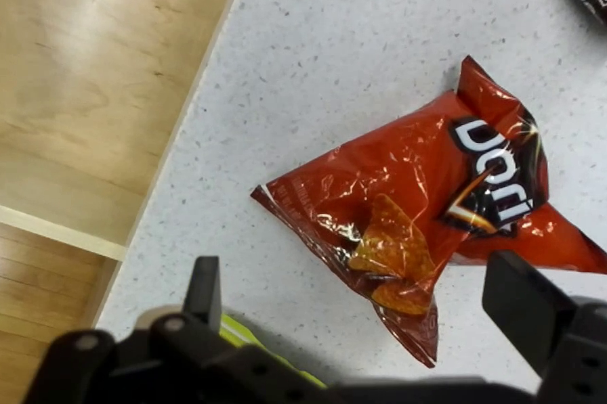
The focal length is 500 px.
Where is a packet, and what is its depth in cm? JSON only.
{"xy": [428, 190], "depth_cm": 21.0}
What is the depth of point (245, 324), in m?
0.312
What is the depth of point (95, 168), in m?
0.400
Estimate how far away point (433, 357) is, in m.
0.257
